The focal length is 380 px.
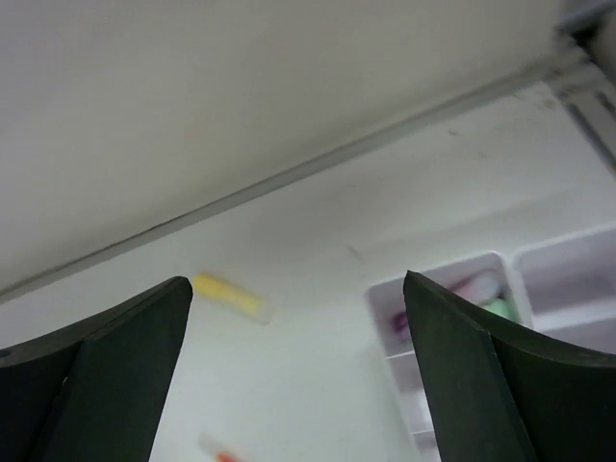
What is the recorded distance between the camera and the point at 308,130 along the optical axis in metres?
0.457

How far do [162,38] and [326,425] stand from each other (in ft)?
1.238

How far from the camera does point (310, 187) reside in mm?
472

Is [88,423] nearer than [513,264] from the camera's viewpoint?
Yes

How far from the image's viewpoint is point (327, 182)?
465mm

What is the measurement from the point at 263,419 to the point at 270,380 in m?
0.038

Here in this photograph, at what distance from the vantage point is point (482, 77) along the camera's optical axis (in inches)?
17.33

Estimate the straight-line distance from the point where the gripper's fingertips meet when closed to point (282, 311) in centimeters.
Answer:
28.5

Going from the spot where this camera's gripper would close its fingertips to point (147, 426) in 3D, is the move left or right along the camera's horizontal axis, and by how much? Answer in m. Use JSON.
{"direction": "left", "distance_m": 0.042}

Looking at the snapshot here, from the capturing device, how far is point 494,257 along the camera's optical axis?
0.806 feet

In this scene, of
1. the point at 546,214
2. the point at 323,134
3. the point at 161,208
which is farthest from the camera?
the point at 161,208

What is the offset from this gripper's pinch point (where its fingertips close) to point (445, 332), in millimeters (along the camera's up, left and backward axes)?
(-8, -43, 45)

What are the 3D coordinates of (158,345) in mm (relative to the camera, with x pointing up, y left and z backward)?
(-34, 47, -117)

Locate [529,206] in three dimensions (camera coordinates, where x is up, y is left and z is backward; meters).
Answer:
(0.027, -0.217, -0.372)

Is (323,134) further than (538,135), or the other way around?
(323,134)

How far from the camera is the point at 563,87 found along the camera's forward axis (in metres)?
0.415

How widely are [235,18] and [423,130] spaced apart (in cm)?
24.3

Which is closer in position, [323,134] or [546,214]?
[546,214]

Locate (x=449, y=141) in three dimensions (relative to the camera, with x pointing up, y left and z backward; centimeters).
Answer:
(10.5, -15.8, -42.8)

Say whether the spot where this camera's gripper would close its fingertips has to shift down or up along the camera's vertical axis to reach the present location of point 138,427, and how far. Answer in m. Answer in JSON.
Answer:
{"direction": "down", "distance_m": 0.034}

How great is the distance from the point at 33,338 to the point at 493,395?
660 mm

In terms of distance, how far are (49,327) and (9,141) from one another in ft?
0.989

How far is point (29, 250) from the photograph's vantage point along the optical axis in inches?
21.42

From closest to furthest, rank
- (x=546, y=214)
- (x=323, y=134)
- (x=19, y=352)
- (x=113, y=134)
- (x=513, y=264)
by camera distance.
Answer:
(x=19, y=352) < (x=513, y=264) < (x=546, y=214) < (x=113, y=134) < (x=323, y=134)

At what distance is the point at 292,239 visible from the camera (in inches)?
17.90

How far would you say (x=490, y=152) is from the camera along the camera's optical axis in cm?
40.6

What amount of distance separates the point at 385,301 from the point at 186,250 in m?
0.316
